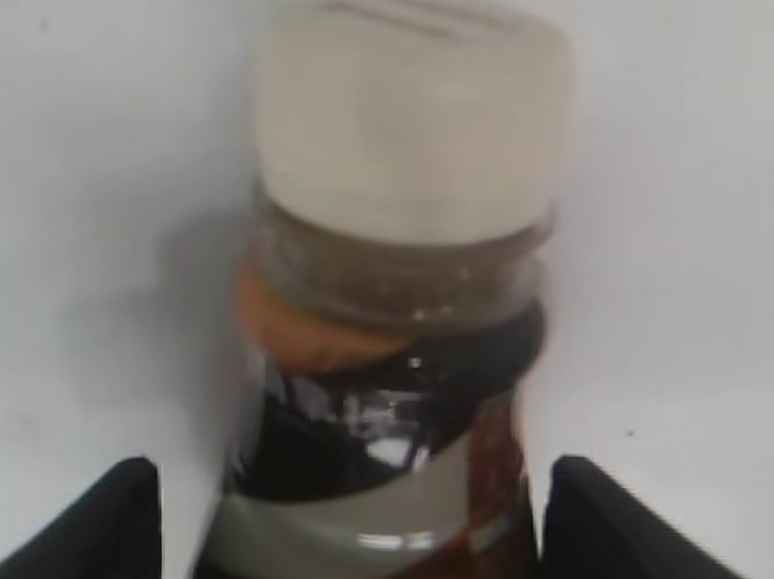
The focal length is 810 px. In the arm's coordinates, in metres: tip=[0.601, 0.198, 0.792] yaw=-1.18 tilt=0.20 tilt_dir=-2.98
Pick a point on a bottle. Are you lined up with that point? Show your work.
Bottle: pixel (378, 431)
Where the gripper would land: (352, 517)
Error right in the picture ~ 0.003 m
Error up in the picture ~ 0.036 m
Picture right, in the arm's axes = (cos(yaw), sin(yaw)) = (cos(-1.18), sin(-1.18)) = (0.381, -0.925)
Picture up, in the arm's axes = (-sin(yaw), cos(yaw)) = (0.925, 0.381)
Move = error right * picture right + error up * picture up = 0.003 * (0.381, -0.925) + 0.036 * (0.925, 0.381) = (0.034, 0.011) m
New position = tip + move = (0.601, 0.198) + (0.034, 0.011) = (0.635, 0.209) m
Length of the move = sqrt(0.034**2 + 0.011**2) = 0.036 m
Lined up (within 0.02 m)? 0.036 >= 0.02, so no
